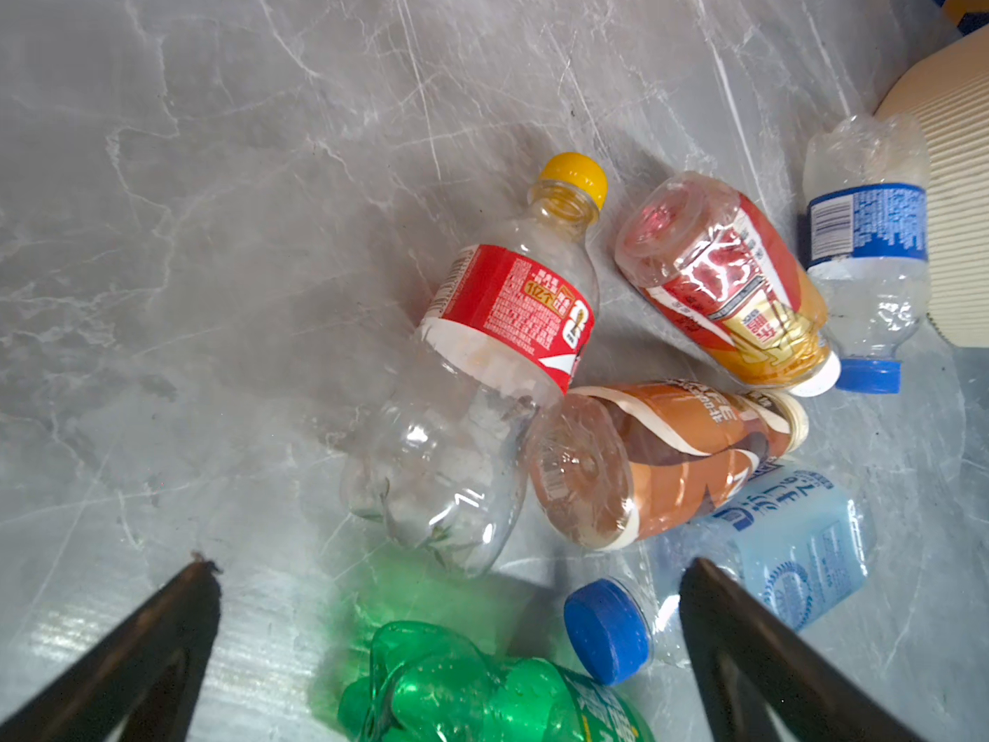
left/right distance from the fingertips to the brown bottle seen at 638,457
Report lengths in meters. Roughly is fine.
0.07 m to the right
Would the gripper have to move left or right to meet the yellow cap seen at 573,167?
right
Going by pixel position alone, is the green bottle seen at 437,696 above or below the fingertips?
below
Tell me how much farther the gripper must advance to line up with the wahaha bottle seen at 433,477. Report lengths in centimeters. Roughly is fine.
5 cm
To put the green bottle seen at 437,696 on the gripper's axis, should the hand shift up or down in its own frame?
down
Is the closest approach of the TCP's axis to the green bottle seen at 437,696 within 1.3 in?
no
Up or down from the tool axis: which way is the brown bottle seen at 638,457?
down
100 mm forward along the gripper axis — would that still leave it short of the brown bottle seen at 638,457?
no
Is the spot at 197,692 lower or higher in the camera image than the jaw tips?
lower
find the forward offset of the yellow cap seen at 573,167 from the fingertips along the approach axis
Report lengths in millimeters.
140 mm
